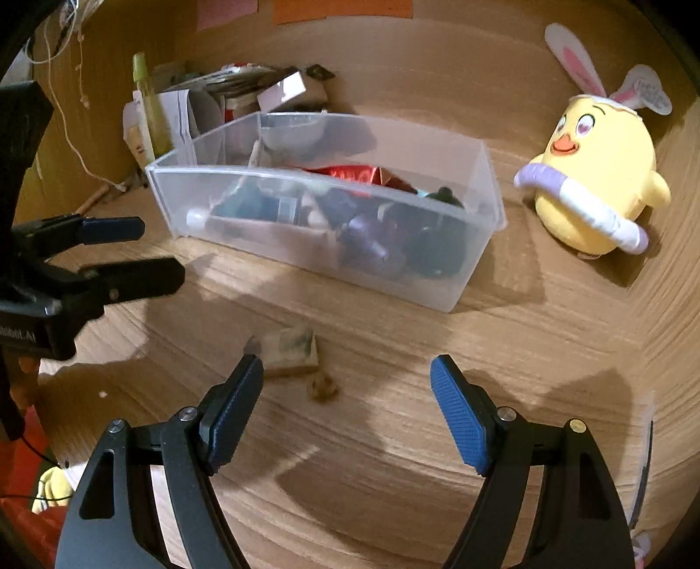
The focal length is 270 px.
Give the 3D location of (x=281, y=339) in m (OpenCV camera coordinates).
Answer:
(-0.034, 0.026, 0.140)

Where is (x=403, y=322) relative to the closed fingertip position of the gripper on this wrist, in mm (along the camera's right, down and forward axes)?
(35, -17, 33)

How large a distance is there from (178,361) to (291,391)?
0.07 m

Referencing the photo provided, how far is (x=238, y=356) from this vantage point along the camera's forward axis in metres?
0.14

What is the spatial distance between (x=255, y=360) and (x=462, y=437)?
82mm

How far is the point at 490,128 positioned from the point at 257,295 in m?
0.34

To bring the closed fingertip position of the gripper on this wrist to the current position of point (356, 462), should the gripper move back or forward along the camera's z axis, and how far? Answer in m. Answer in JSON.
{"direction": "back", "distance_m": 0.022}

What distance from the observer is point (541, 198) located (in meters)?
0.20

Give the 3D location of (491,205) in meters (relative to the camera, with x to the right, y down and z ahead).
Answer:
(0.080, -0.046, 0.127)

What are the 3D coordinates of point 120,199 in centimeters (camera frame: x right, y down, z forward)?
(-36.0, -14.6, 30.3)

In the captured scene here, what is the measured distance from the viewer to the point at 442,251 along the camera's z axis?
0.433 feet

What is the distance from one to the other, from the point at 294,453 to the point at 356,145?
10.84 inches

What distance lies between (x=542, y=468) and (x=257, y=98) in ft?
1.54

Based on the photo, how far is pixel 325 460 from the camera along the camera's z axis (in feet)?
0.35

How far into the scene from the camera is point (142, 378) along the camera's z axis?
129 mm

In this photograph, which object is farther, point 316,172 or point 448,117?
point 448,117

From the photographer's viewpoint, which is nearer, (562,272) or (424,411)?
(424,411)

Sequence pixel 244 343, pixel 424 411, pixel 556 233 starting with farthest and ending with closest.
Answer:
1. pixel 556 233
2. pixel 244 343
3. pixel 424 411

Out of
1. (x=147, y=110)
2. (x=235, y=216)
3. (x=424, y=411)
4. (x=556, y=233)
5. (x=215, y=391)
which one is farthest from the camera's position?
(x=147, y=110)

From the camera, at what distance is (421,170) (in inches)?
9.81

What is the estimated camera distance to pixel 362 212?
5.27 inches

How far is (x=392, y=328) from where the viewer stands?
15.9 cm

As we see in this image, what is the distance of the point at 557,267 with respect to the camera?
0.20 m

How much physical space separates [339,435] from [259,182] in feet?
0.47

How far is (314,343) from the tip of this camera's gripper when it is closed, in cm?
2.2

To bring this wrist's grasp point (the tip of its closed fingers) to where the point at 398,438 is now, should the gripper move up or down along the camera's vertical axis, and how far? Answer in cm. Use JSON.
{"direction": "down", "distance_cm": 3.5}

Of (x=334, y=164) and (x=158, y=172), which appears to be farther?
(x=334, y=164)
